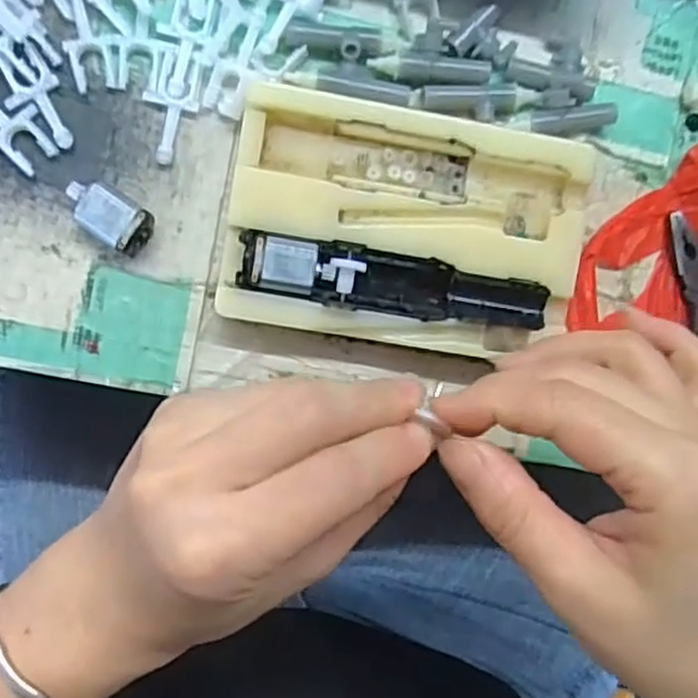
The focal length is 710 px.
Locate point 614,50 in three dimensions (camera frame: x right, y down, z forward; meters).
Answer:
(0.111, -0.125, 0.295)

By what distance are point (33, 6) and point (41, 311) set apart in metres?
0.114

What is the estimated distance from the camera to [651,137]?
301 millimetres

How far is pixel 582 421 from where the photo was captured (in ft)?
0.597

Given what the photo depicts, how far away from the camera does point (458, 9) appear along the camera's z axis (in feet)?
0.927

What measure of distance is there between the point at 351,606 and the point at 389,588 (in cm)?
3.4

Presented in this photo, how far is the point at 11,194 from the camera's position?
27.4cm

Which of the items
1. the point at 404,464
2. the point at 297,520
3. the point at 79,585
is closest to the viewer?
the point at 297,520

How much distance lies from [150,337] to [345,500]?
0.451 ft

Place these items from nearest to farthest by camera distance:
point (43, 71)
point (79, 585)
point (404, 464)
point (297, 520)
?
point (297, 520), point (404, 464), point (79, 585), point (43, 71)

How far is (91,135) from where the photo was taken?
276 millimetres

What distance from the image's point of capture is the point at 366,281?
0.908 ft

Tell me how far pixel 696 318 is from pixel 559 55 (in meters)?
0.125

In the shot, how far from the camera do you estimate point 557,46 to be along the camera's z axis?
289 millimetres

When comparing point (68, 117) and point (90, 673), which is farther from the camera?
point (68, 117)

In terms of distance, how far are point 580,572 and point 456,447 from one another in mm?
46

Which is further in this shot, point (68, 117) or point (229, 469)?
point (68, 117)

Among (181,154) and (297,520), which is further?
(181,154)

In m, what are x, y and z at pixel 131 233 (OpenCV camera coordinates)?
(-0.081, -0.043, 0.265)

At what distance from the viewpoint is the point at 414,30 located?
11.15 inches

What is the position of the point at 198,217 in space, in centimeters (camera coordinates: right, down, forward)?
(-6.0, -5.3, 28.3)

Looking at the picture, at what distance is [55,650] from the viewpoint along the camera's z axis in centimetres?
21.5

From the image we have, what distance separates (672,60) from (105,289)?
0.254m
